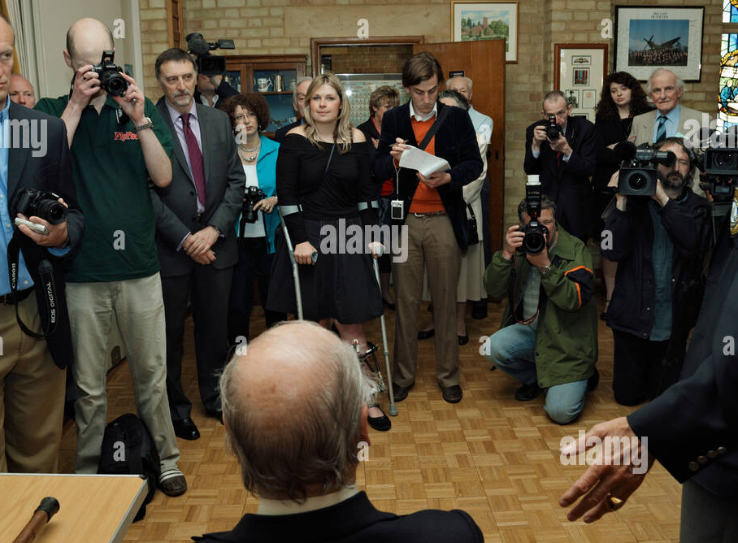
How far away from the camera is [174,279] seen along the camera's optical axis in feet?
11.4

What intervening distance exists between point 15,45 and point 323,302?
7.41ft

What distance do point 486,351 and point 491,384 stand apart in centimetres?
39

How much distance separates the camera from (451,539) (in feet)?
3.20

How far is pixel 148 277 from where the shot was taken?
297 centimetres

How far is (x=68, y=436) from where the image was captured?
3.70m

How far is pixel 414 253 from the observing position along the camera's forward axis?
13.2 feet

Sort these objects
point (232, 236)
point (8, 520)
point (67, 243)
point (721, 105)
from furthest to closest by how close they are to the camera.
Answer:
1. point (721, 105)
2. point (232, 236)
3. point (67, 243)
4. point (8, 520)

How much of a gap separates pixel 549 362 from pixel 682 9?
4.92 metres

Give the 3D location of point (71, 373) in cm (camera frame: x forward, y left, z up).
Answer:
(381, 160, -55)

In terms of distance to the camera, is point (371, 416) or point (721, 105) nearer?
point (371, 416)

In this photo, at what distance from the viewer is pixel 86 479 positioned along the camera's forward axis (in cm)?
156

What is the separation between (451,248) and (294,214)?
90 cm

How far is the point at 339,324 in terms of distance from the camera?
387 centimetres

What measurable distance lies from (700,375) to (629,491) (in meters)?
0.25

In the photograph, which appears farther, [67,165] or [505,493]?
[505,493]

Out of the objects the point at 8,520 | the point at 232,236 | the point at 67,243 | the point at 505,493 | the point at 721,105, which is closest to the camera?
the point at 8,520

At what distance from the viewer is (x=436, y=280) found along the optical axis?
402 cm

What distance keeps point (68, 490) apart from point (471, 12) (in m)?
6.34

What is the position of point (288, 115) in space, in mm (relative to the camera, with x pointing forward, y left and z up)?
(7148, 808, 1552)

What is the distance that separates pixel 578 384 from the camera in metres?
3.73

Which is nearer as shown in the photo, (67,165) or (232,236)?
(67,165)

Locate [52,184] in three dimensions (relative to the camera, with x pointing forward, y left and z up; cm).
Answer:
(247, 110, 30)
